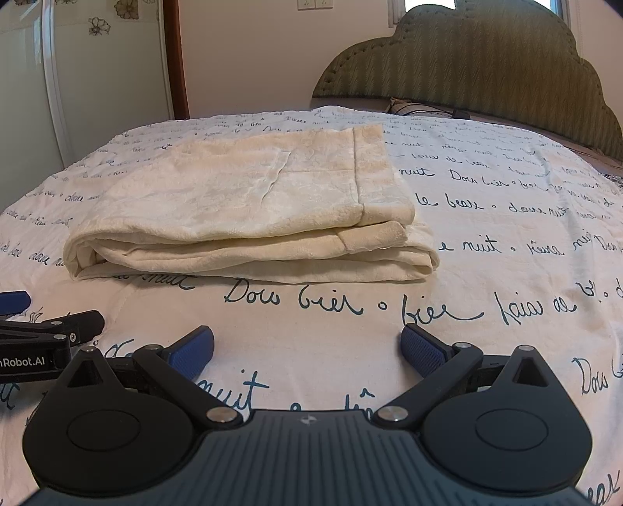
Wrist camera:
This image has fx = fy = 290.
<question>What is the distance between the camera and the spot at pixel column 291, row 32?</question>
<answer>About 1093 millimeters</answer>
<question>What's the camera depth reading for the spot at pixel column 328, row 22?</question>
<answer>About 1047 millimeters</answer>
<question>In this picture, how far from the camera is the spot at pixel column 483, row 266?</question>
<answer>About 178 millimeters</answer>
